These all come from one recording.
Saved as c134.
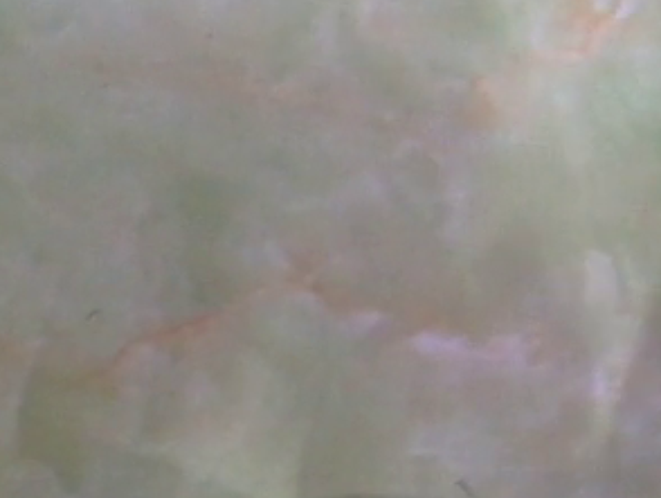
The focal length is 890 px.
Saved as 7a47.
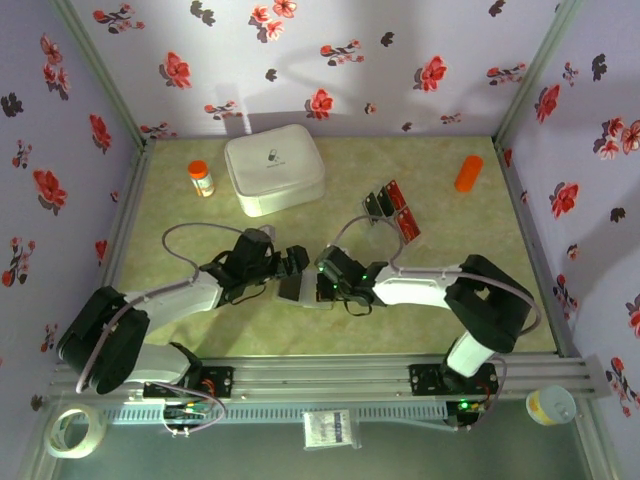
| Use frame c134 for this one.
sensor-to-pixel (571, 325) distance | 21.7 centimeters |
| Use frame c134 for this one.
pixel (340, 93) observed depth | 18.5 centimeters |
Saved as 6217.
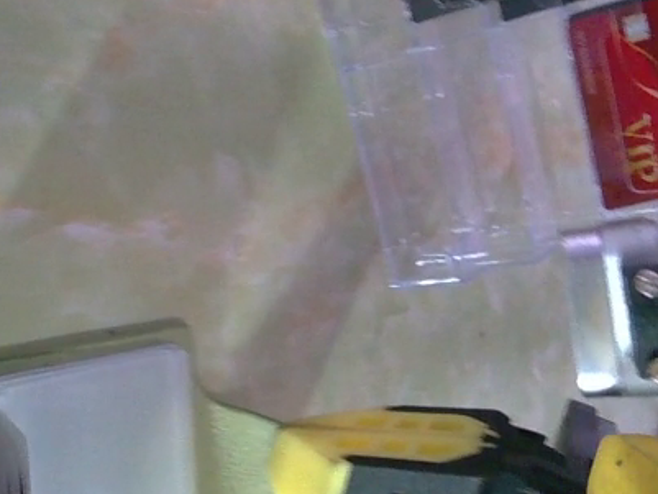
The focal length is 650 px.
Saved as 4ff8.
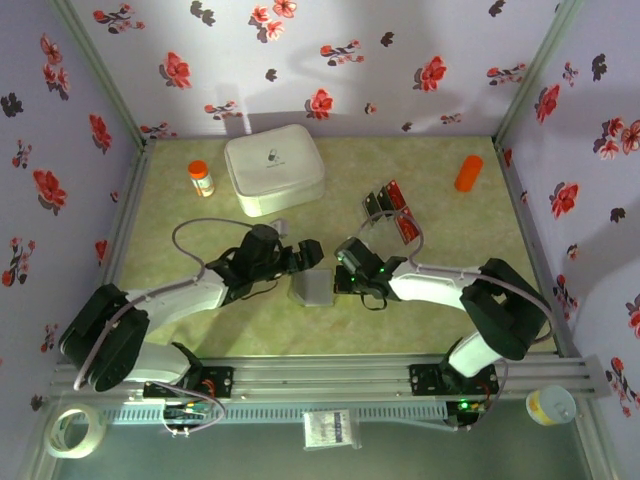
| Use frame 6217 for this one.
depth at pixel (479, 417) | 20.6 centimeters |
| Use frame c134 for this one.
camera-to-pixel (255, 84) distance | 17.3 centimeters |
